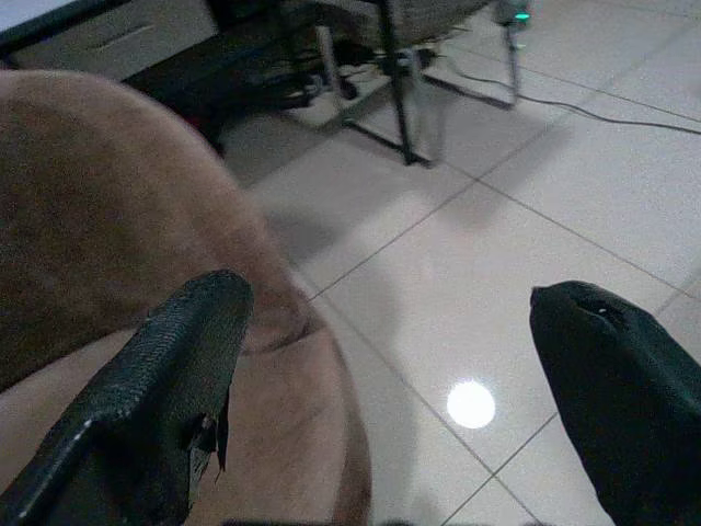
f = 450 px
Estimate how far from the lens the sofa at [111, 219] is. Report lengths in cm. 50.9 centimetres
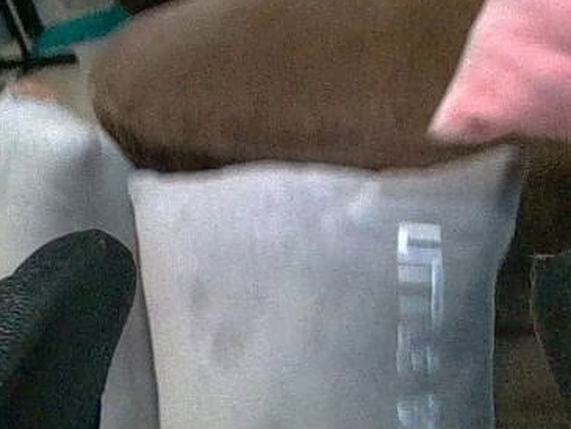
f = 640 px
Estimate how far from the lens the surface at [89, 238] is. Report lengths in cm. 9.2 centimetres
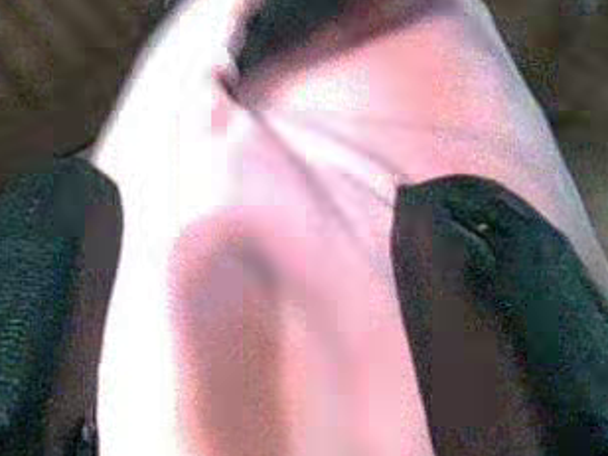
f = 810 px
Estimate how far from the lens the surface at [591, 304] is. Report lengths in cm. 7.5 centimetres
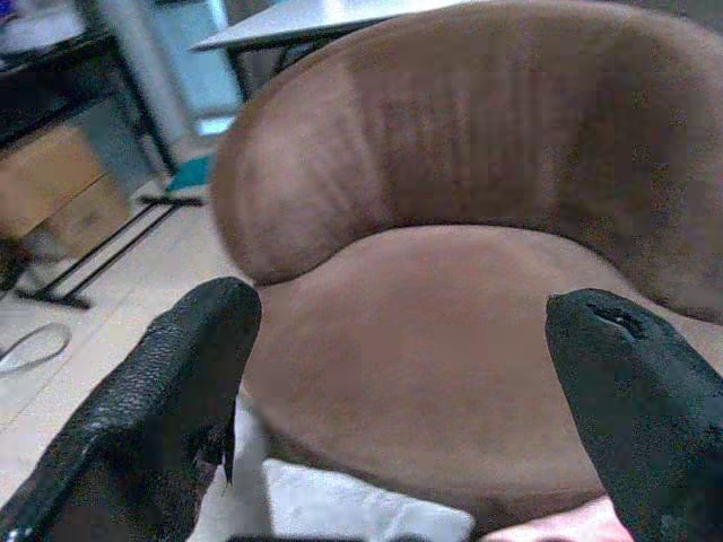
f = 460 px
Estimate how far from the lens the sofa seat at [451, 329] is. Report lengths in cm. 66.0 centimetres
